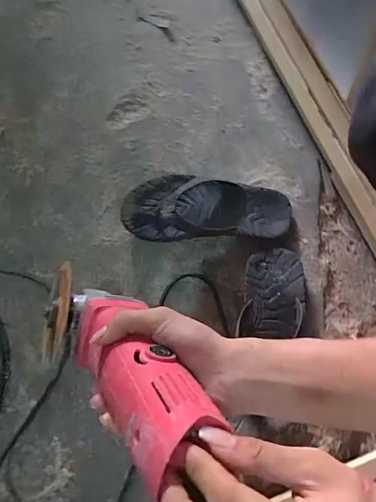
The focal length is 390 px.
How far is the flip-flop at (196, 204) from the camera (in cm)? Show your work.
Opposite edges: (120, 207), (291, 207)
True size: about 27.3 cm
Size in the image = 291 - 120 = 171 px
Distance from the camera = focal length * true size / size in the image = 390 * 27.3 / 171 = 62.3 cm
